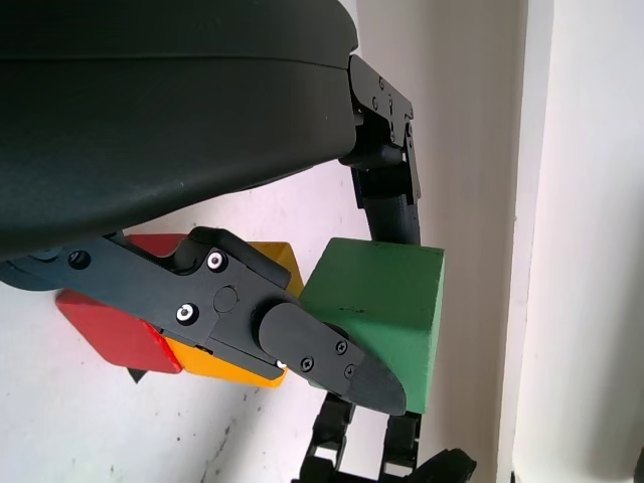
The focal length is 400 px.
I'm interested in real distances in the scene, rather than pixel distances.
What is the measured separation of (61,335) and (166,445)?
109mm

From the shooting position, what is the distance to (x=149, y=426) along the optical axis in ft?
0.768

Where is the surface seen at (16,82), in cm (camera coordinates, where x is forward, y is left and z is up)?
(4.5, 3.5, 1.8)

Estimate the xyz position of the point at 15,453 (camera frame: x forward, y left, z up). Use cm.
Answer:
(16.7, 13.0, -9.2)

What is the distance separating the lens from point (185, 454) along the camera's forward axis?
264 mm

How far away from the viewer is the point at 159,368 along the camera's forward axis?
0.633ft

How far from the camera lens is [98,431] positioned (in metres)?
0.202

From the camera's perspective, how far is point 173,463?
0.829 ft

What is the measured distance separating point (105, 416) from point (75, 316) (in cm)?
6.3

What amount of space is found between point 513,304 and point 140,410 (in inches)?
22.71

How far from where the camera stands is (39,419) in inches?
6.90

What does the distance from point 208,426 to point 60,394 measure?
0.416ft

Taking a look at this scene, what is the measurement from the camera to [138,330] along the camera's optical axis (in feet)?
0.570

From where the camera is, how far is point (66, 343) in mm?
185
